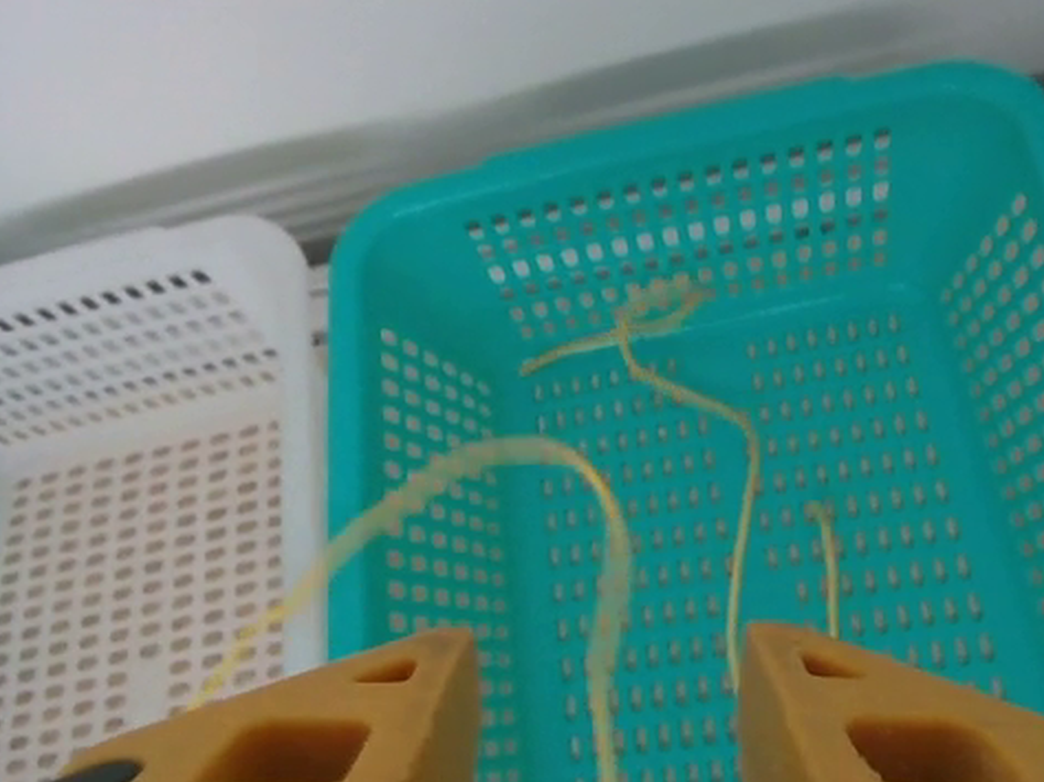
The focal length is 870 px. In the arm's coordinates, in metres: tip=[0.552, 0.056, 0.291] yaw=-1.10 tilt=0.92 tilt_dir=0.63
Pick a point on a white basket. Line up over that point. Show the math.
White basket: pixel (113, 463)
Spot straight below the gripper: (749, 730)
Error right in the picture: about -0.307 m
Error up in the picture: about 0.120 m
Picture right, in the arm's axes = (cos(yaw), sin(yaw)) = (cos(-1.10), sin(-1.10)) = (0.454, -0.891)
Picture up, in the arm's axes = (-sin(yaw), cos(yaw)) = (0.891, 0.454)
Move = error right * picture right + error up * picture up = -0.307 * (0.454, -0.891) + 0.120 * (0.891, 0.454) = (-0.032, 0.328) m
Target = tip + move = (0.552, 0.056) + (-0.032, 0.328) = (0.520, 0.384) m
Length of the move = sqrt((-0.032)^2 + 0.328^2) = 0.330 m
Lined up before the move (within 0.02 m)? 0.330 >= 0.02, so no
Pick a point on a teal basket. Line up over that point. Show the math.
Teal basket: pixel (926, 327)
Spot straight below the gripper: (749, 730)
Error right in the picture: about 0.085 m
Error up in the picture: about 0.161 m
Picture right, in the arm's axes = (cos(yaw), sin(yaw)) = (cos(-1.10), sin(-1.10)) = (0.454, -0.891)
Picture up, in the arm's axes = (-sin(yaw), cos(yaw)) = (0.891, 0.454)
Move = error right * picture right + error up * picture up = 0.085 * (0.454, -0.891) + 0.161 * (0.891, 0.454) = (0.182, -0.003) m
Target = tip + move = (0.552, 0.056) + (0.182, -0.003) = (0.734, 0.053) m
Length of the move = sqrt(0.182^2 + (-0.003)^2) = 0.182 m
Lined up before the move (within 0.02 m)? 0.182 >= 0.02, so no
